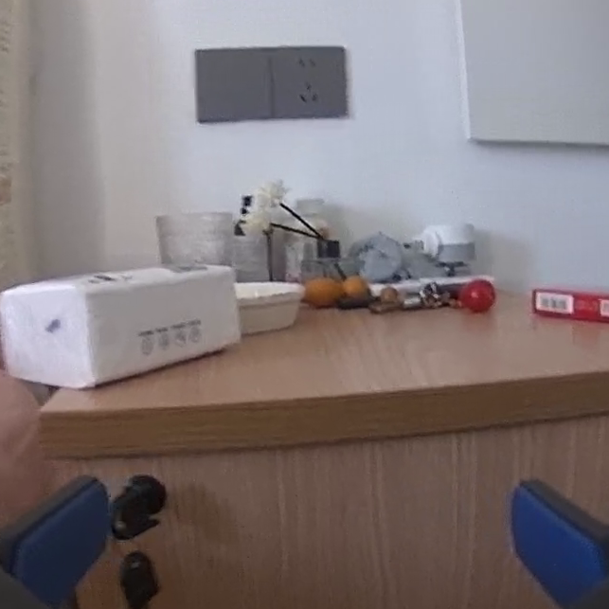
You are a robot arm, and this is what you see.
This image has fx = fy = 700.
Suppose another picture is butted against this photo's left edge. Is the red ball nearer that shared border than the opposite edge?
no
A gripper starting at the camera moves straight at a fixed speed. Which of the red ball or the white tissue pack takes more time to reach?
the red ball
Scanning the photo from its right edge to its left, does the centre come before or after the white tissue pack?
before
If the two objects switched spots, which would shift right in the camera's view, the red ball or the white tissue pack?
the white tissue pack
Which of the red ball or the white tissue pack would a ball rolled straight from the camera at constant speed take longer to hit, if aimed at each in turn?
the red ball
